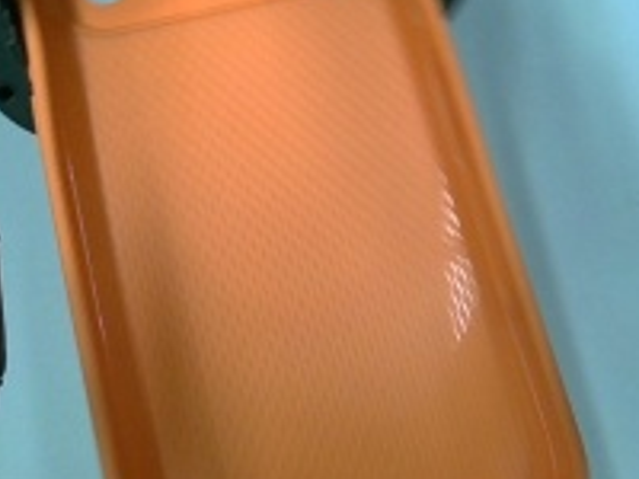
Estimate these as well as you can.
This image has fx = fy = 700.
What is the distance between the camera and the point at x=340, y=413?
153 millimeters

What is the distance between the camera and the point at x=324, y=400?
152 millimeters

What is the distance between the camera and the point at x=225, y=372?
150 millimeters

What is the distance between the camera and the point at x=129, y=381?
147 millimeters

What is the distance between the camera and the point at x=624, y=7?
235 millimeters

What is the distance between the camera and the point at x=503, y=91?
225 millimeters

